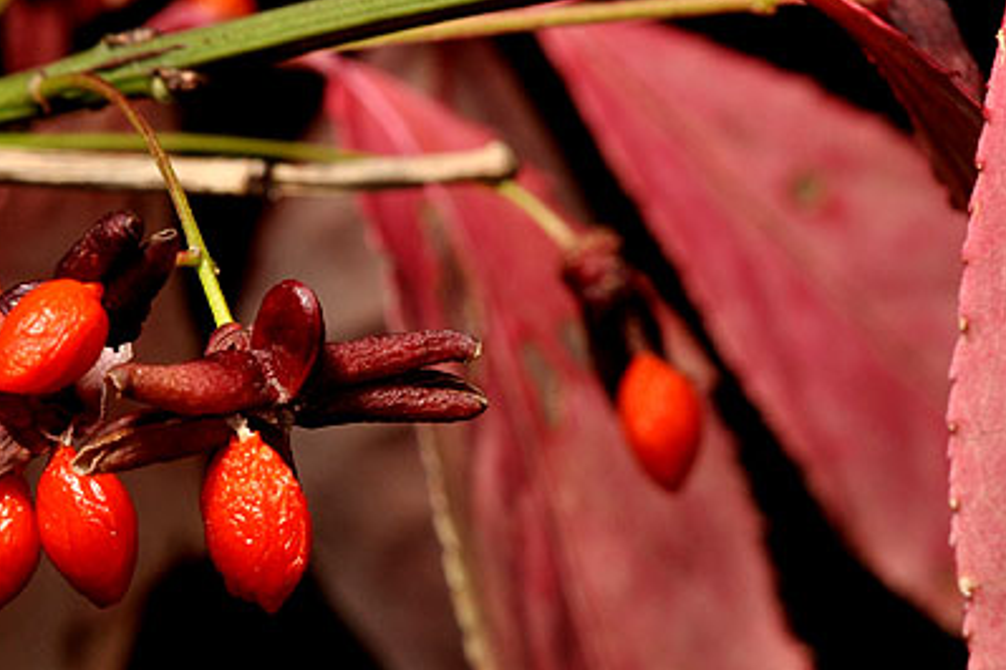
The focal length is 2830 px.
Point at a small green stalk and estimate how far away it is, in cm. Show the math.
Pixel: (167, 177)
Endpoints: (79, 74), (233, 318)
Apparent span = √((233 − 79)² + (318 − 74)²) = 289 px
True span ≈ 1.1 cm
Distance from the camera = focal length × true span ÷ apparent span = 2830 × 1.1 ÷ 289 = 10.8 cm
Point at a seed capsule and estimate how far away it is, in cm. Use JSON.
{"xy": [255, 522], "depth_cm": 10.5}
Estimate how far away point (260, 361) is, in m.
0.108
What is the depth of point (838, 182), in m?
0.147
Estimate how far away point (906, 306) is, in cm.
14.4
